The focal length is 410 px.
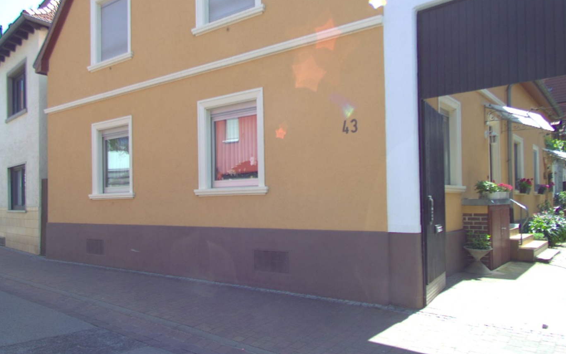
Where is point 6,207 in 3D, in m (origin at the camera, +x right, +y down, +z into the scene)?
(-9.48, 1.01, 13.35)

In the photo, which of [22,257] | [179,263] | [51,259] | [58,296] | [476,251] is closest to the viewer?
[179,263]

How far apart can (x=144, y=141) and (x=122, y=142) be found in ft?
2.40

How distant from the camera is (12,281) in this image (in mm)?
11706

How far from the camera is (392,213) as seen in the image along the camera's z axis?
5.91 meters

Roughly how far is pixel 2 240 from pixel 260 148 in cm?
1133

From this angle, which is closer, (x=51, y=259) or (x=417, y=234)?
(x=417, y=234)

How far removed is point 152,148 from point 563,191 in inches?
869

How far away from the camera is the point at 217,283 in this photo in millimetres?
7311

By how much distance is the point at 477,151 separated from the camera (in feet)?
31.9

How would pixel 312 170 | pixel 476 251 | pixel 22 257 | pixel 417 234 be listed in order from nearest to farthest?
pixel 417 234 < pixel 312 170 < pixel 476 251 < pixel 22 257

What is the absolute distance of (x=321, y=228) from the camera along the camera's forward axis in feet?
21.1

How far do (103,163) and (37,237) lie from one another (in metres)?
3.67

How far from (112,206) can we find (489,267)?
846 centimetres

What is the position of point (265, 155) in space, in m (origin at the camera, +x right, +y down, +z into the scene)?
(-0.30, -0.37, 7.08)

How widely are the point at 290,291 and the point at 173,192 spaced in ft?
10.5

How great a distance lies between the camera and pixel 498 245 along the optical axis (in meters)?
8.48

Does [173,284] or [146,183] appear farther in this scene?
[146,183]

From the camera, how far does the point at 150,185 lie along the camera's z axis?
28.0ft

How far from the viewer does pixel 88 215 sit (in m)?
9.66

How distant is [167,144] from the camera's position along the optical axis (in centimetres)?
835

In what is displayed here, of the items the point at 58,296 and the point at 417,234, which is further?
the point at 58,296

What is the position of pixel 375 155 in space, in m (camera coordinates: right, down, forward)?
(1.31, -0.29, 6.08)
